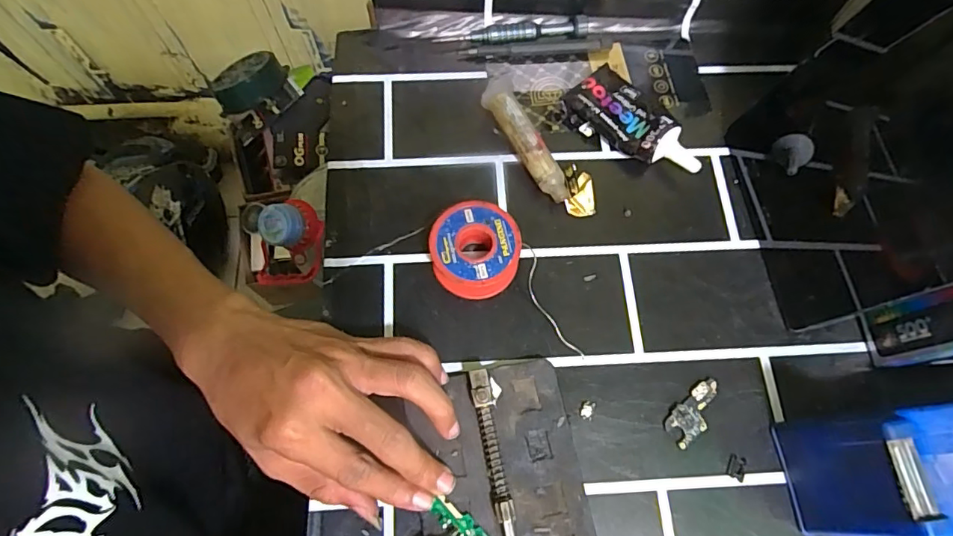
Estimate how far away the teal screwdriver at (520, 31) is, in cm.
37.8
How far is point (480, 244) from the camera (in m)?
0.302
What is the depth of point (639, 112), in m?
0.338
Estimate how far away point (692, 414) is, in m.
0.296
